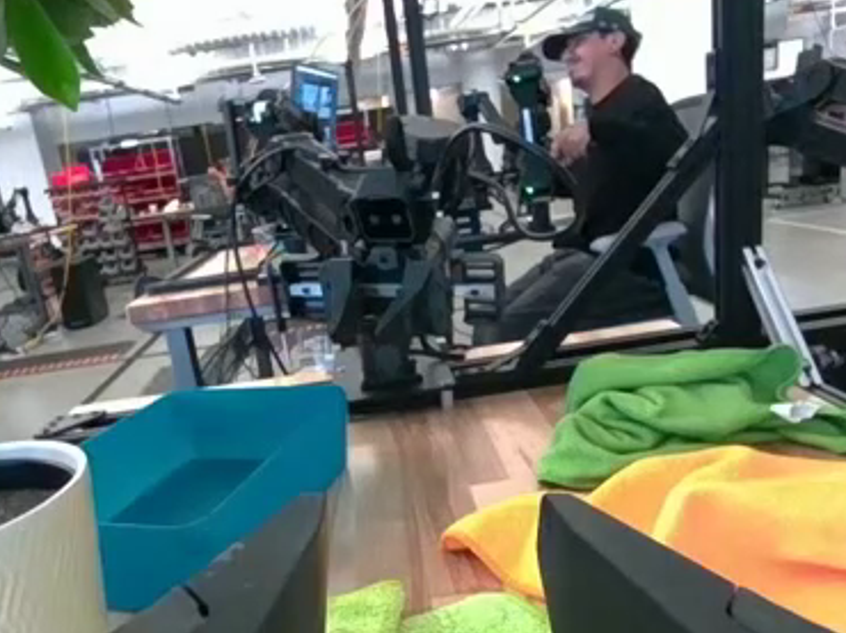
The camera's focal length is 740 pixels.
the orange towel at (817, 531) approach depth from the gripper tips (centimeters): 26.6
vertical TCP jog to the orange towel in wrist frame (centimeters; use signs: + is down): 15.2
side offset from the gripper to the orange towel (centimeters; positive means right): 23.4
